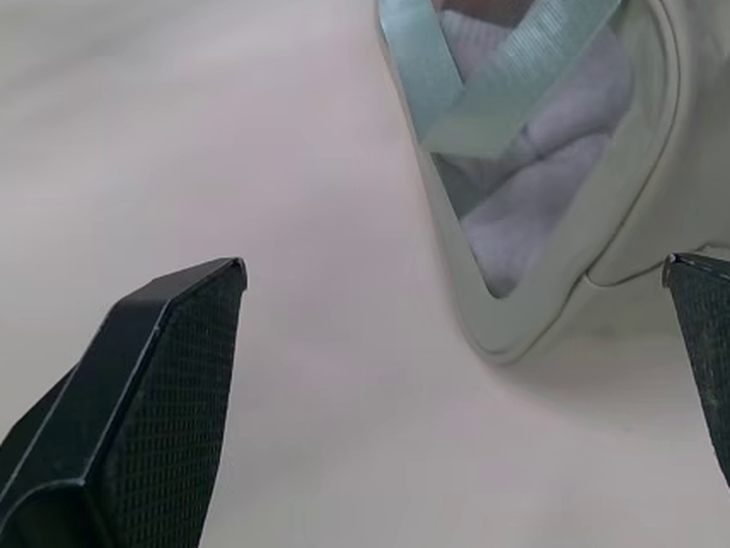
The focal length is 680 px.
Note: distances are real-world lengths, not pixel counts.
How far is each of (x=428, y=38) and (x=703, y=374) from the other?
0.255m

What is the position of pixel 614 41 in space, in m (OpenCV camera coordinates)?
(0.070, -0.065, 0.183)

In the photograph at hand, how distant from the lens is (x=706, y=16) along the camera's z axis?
0.180 meters

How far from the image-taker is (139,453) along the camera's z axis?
0.065 meters

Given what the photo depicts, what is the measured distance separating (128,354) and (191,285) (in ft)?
0.052

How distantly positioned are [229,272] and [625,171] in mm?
127

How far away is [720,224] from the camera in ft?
0.646

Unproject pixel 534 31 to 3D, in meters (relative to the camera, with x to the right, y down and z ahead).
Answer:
(0.054, -0.077, 0.208)

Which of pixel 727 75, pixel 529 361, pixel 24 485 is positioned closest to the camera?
pixel 24 485

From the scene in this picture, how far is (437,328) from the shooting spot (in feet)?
0.903

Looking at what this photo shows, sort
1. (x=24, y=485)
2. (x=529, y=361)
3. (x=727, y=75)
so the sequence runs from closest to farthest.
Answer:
1. (x=24, y=485)
2. (x=727, y=75)
3. (x=529, y=361)

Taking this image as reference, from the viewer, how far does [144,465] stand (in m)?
0.066

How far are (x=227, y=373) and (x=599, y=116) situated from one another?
0.146 m

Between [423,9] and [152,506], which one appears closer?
[152,506]

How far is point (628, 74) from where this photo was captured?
181 millimetres

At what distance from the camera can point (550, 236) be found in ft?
0.742

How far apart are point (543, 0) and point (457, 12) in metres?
0.096

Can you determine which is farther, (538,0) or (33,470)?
(538,0)

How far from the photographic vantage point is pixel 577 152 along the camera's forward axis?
0.209 m

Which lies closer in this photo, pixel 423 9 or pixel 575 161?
pixel 575 161

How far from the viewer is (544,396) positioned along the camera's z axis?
0.254m

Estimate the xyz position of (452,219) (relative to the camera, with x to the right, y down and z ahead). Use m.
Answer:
(0.037, -0.023, 0.281)
